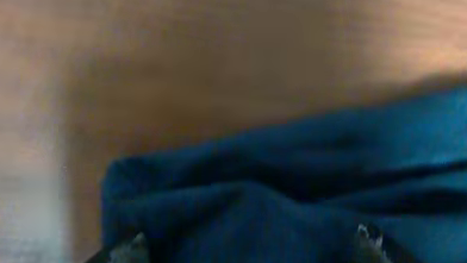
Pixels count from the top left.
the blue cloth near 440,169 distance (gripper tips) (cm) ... 7
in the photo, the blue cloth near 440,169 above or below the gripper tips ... above
